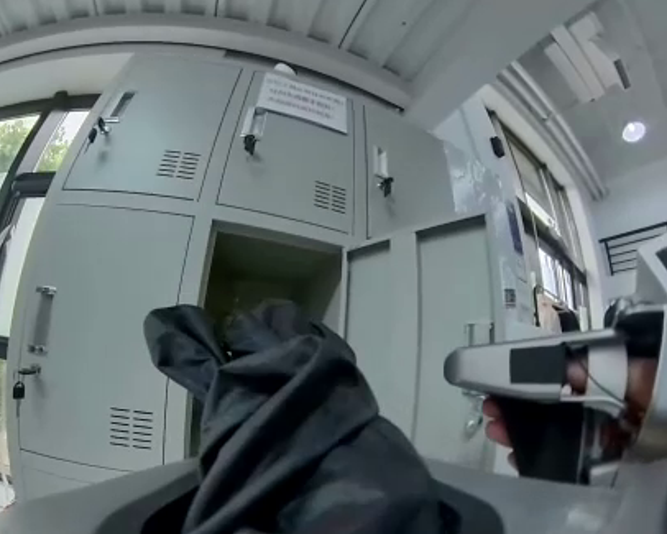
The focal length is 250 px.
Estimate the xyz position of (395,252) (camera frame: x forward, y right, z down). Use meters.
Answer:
(0.400, 0.097, -0.024)

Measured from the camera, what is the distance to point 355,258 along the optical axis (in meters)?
0.474

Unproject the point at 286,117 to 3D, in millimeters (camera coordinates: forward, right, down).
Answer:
(526, -92, -336)

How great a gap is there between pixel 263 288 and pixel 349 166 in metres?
0.441

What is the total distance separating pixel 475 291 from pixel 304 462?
0.320 metres

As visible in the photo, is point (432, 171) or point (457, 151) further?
point (457, 151)

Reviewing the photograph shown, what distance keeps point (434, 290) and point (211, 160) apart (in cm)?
43.6

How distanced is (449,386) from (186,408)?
14.62 inches

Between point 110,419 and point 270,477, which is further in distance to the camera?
point 110,419

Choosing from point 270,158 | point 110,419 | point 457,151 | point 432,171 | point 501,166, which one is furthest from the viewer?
point 501,166

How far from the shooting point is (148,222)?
339 millimetres

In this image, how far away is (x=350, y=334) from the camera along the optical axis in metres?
0.426

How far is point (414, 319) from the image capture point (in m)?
0.343

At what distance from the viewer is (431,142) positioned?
0.734 metres

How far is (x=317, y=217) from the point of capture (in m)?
0.474

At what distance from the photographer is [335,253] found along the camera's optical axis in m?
0.526

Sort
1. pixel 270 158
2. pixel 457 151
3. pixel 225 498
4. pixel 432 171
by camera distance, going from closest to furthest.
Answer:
pixel 225 498
pixel 270 158
pixel 432 171
pixel 457 151

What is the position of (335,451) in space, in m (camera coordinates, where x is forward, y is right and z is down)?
(0.066, 0.003, 0.058)

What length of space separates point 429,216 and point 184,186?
53.5 cm

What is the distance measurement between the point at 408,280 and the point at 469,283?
8.5 cm

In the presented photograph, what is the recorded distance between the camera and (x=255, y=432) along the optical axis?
0.197ft

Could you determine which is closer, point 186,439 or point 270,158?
point 186,439

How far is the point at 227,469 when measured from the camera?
0.172 feet
